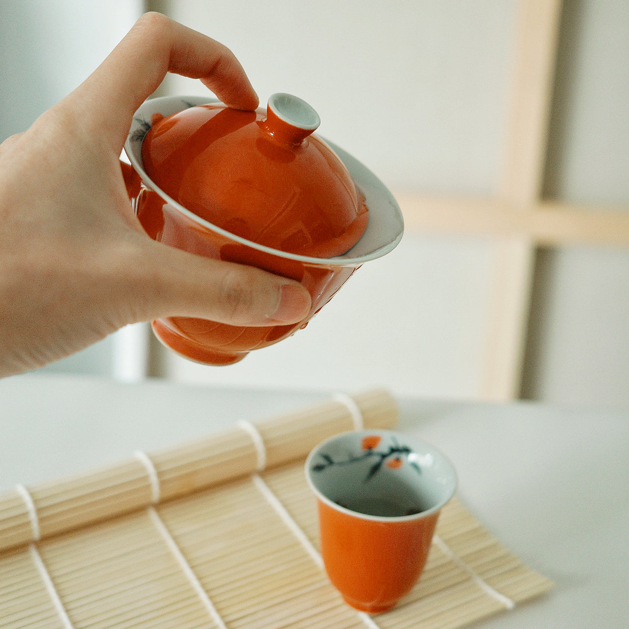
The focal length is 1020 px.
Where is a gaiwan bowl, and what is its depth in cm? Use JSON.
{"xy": [242, 234], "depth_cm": 33.3}
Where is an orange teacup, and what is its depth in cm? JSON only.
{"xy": [377, 511], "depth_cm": 43.6}
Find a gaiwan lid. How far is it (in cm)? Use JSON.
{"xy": [258, 175], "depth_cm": 34.1}
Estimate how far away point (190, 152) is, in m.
0.345
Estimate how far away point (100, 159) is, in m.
0.344
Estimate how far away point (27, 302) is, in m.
0.338
